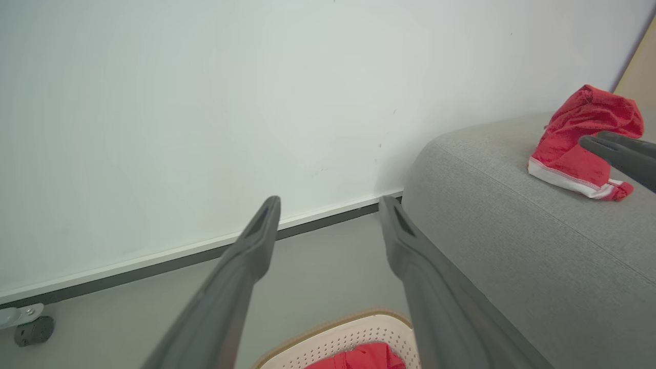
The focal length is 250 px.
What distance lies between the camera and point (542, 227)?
0.393 m

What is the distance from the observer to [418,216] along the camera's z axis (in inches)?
24.49

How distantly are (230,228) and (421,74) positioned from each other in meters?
0.641

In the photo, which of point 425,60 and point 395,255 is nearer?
point 395,255

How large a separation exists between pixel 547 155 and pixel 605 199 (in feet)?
0.354

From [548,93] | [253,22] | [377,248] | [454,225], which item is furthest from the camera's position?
[548,93]

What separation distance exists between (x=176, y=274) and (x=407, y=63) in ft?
2.622

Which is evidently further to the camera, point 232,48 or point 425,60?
point 425,60

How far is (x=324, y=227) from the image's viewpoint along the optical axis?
787 millimetres

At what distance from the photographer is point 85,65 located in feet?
1.235

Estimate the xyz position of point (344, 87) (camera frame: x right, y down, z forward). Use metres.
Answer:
(0.036, -0.248, 0.572)

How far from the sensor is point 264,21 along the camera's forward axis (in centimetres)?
44.4

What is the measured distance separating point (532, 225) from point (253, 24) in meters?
0.599

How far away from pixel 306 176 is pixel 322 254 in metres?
0.230

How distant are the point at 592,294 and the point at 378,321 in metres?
0.322

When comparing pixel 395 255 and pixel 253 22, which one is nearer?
pixel 395 255

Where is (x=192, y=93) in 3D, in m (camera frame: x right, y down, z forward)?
(-0.259, -0.191, 0.460)

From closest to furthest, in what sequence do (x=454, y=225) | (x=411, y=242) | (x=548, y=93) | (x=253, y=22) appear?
1. (x=411, y=242)
2. (x=253, y=22)
3. (x=454, y=225)
4. (x=548, y=93)

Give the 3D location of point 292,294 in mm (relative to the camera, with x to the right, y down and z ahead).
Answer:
(-90, 249, 608)

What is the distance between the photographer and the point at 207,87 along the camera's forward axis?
1.522 feet

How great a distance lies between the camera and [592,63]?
888 mm

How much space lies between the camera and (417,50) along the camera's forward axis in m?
0.592

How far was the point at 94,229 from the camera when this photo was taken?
0.516 metres
